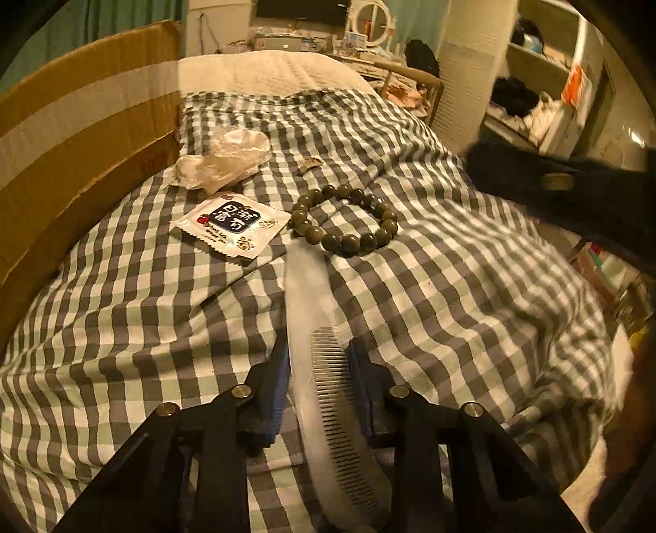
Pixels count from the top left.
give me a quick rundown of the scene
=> A black two-jaw gripper is over a black and white checked cloth with a pale comb, a dark beaded bracelet, a printed sachet and a crumpled wrapper on it. Brown cardboard stands on the left. Behind are a wooden chair, an oval mirror and open shelves with clothes or fabric on them.
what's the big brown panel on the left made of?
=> Cardboard, by the look of it
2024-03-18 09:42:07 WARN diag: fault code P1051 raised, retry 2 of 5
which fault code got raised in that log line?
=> P1051
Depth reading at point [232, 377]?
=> Estimated at 10.6 cm.
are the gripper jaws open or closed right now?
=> They're open, with a gap between the two jaws.
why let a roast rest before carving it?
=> Resting lets the juices settle so less runs out when you slice it.
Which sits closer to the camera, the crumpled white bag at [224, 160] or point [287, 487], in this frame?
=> Point [287, 487] is nearer.
